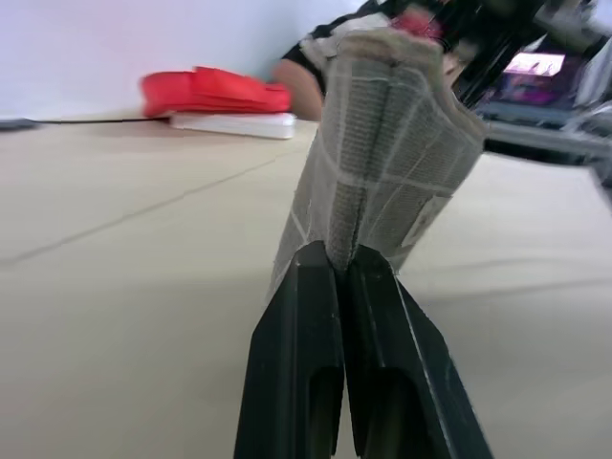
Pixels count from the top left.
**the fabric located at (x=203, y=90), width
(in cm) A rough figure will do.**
6cm wide.

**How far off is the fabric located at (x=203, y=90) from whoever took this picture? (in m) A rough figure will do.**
0.57m, roughly.

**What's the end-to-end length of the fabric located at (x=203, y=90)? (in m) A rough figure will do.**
I'd put the fabric located at (x=203, y=90) at 0.24m.

